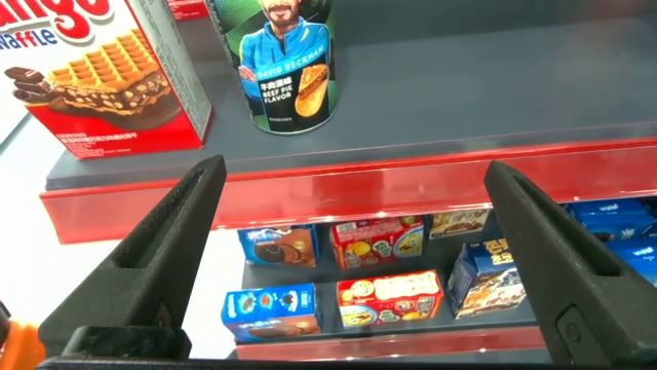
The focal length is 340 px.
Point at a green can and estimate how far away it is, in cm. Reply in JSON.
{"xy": [277, 31], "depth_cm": 17.9}
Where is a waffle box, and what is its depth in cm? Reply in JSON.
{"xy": [97, 68], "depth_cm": 18.0}
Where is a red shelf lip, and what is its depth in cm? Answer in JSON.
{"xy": [438, 343], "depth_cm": 50.3}
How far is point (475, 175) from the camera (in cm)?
20.6
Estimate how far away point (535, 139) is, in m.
0.205
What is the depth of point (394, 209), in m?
0.216
